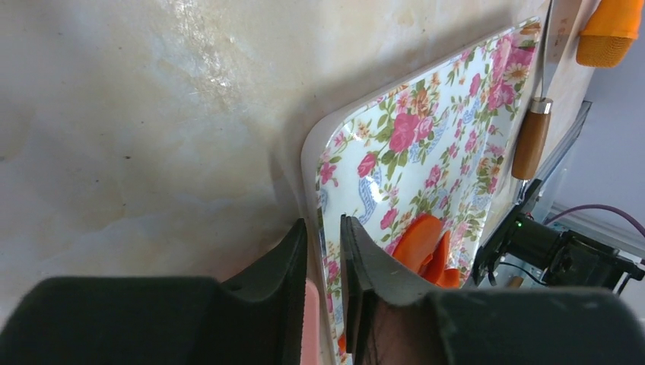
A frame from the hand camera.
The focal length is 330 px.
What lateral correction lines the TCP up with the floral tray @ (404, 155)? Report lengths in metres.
right by 0.044 m
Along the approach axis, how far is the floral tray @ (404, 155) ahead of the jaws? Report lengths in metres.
0.054 m
